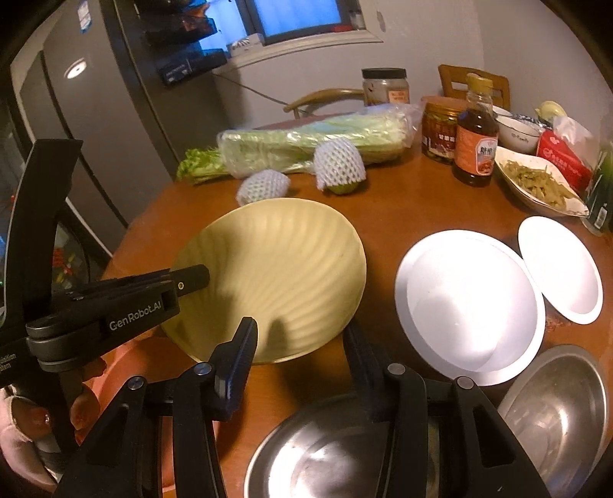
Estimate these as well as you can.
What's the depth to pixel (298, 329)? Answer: It's 14.6cm away.
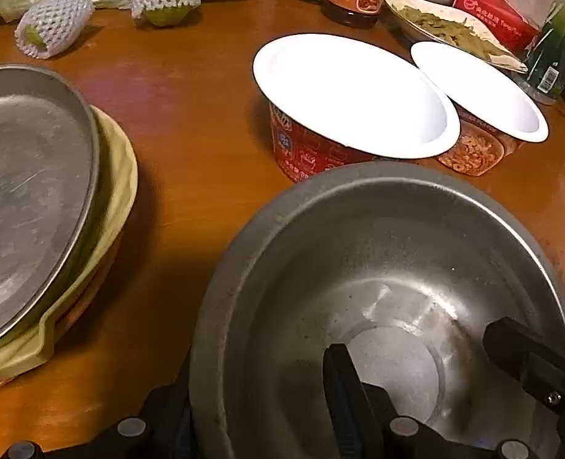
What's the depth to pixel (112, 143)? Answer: It's 13.8cm away.
